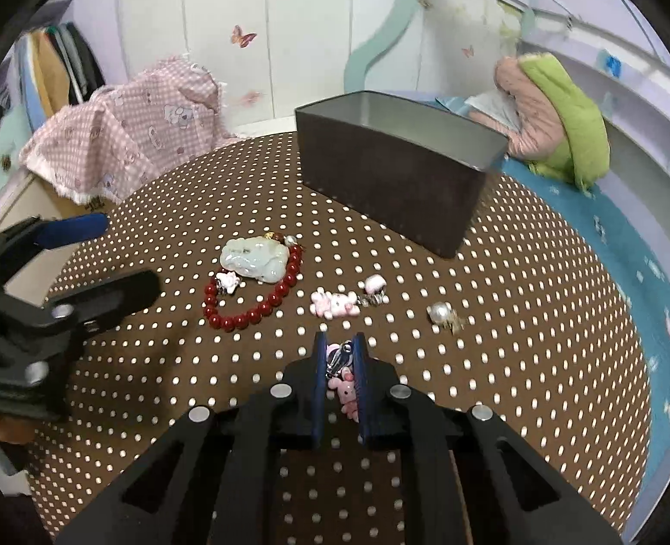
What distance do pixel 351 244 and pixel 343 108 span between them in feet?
0.338

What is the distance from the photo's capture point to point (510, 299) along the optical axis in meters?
0.144

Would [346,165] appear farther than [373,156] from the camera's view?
Yes

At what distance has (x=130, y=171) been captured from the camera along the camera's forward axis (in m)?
0.516

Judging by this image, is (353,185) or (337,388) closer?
(337,388)

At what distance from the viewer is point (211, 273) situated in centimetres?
16.5

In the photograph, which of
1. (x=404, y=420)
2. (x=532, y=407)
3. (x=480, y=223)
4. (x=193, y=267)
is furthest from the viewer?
(x=480, y=223)

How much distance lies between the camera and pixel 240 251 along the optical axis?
15.6cm

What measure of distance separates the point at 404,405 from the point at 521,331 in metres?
0.112

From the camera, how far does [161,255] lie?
0.177 metres

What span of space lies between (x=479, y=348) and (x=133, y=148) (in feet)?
2.654

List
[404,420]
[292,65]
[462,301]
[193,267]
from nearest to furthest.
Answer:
[404,420]
[462,301]
[193,267]
[292,65]

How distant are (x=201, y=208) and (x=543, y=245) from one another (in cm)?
30.2

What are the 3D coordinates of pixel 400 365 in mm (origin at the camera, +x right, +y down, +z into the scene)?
(32, 46, 124)

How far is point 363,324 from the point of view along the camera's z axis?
5.49 inches

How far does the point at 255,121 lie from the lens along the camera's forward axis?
1.209 meters

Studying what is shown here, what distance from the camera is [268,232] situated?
0.180 m

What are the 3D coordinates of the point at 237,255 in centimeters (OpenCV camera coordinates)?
(-5.9, -1.0, 15.4)

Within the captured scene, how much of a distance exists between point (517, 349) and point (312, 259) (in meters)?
0.139

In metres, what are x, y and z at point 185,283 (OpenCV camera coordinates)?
(-0.100, 0.007, 0.158)

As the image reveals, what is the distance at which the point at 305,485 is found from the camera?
0.088 m

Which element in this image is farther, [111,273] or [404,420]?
[111,273]

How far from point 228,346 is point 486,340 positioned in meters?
0.143
